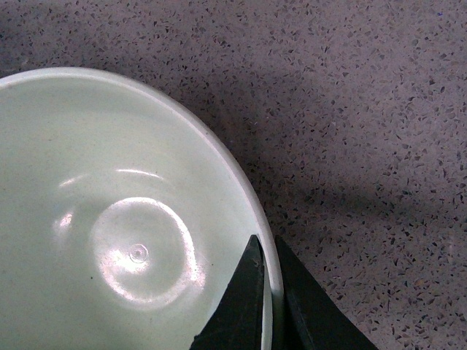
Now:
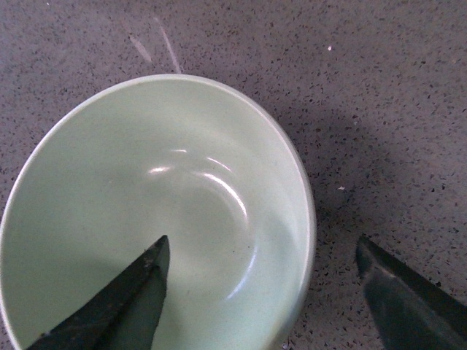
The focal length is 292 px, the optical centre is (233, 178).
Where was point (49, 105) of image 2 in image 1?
out of view
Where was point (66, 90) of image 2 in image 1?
out of view
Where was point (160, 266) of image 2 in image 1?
on the gripper
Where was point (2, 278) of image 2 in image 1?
out of view
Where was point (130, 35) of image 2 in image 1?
out of view
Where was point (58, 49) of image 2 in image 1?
out of view
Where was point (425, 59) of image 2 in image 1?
out of view
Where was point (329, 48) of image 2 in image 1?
out of view
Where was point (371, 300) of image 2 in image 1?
on the gripper
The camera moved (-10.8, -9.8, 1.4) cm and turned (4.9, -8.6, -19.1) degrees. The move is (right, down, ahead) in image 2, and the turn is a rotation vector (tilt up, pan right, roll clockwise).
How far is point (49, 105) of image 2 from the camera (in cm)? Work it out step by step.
Match in image 1: out of view, so can't triangulate
Depth by eye ≈ 21.8 cm
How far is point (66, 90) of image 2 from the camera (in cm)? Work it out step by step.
Match in image 1: out of view, so can't triangulate
Depth by eye ≈ 21.9 cm
